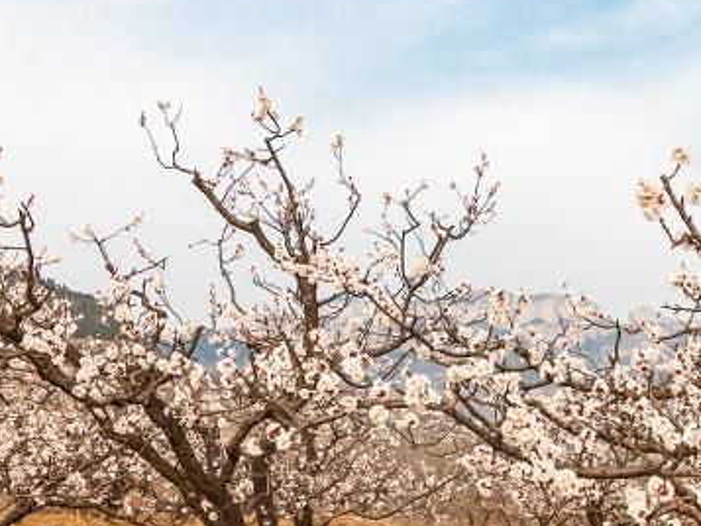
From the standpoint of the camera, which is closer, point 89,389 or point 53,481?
point 89,389

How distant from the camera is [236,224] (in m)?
10.0

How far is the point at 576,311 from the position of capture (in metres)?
8.60

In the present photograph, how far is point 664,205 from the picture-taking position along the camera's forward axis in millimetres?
4790

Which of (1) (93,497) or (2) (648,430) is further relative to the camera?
(1) (93,497)

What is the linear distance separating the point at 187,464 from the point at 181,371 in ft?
4.21

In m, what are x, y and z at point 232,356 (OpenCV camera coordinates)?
(-1.25, 1.01, 9.41)

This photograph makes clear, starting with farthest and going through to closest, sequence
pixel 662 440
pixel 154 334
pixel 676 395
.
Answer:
1. pixel 154 334
2. pixel 676 395
3. pixel 662 440

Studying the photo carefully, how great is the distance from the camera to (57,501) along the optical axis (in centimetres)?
1447

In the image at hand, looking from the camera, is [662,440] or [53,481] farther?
[53,481]

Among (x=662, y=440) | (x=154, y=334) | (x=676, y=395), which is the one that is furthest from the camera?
(x=154, y=334)

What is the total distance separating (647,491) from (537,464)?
2.66ft

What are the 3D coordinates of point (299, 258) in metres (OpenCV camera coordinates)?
(-0.56, -0.05, 9.77)

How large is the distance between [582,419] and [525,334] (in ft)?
4.08

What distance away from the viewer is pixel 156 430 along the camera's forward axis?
11771mm

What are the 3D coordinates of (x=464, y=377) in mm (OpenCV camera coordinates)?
(873, 875, 6446)

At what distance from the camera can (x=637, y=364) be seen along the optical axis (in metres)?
7.50

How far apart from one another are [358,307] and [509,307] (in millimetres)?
3411

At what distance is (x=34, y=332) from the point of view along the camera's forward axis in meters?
8.68

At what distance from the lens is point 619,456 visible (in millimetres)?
7534

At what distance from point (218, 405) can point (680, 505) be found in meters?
7.12

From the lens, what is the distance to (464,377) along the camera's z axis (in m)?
6.45

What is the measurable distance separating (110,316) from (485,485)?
5345 millimetres
